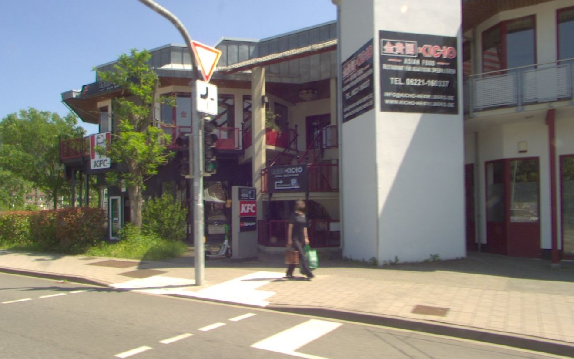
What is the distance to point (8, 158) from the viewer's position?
73.3 feet

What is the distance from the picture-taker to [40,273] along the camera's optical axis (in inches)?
403

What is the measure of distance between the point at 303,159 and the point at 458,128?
6844 millimetres

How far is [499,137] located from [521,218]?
239cm

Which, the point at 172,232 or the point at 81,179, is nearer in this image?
the point at 172,232

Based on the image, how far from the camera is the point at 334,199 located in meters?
15.4

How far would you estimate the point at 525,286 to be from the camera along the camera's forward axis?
8535 mm

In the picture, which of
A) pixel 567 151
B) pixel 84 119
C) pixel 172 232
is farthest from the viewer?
pixel 84 119

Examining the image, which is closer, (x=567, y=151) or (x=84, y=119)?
(x=567, y=151)

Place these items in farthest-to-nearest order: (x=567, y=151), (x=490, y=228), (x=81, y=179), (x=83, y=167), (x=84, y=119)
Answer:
(x=84, y=119)
(x=81, y=179)
(x=83, y=167)
(x=490, y=228)
(x=567, y=151)

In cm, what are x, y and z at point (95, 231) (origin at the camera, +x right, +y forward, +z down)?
(-644, 1394, 167)

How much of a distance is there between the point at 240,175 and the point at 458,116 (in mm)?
11001

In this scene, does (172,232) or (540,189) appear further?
(172,232)

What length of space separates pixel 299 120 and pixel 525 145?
41.3ft

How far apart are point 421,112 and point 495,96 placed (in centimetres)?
207

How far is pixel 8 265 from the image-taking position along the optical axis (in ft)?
36.8

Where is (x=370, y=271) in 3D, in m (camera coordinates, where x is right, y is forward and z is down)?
(1.98, 10.27, 2.11)

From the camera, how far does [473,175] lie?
575 inches

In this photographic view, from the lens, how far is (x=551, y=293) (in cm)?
768

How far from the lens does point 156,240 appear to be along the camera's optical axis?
1365 cm

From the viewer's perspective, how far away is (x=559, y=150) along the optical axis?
41.1ft

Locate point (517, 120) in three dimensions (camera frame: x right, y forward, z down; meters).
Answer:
(6.44, 12.53, -1.58)

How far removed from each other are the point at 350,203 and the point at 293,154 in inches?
284
